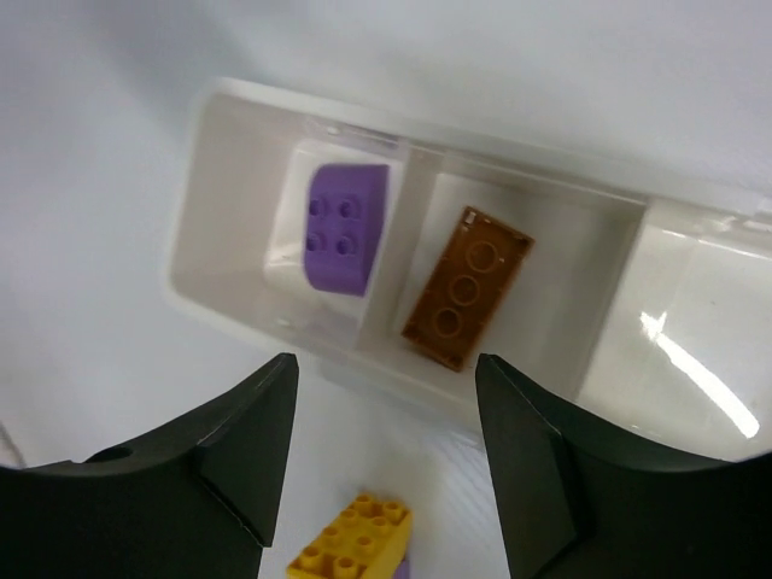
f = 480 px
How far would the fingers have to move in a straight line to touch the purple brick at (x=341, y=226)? That's about 8.4 cm.
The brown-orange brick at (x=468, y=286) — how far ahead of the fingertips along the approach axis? 5.3 cm or so.
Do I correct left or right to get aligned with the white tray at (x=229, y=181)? Going by the photo, left.
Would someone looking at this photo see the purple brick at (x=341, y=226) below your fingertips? No.
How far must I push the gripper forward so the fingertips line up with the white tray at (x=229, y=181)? 10.3 cm forward.
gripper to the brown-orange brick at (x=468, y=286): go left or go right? Right, as far as I can tell.
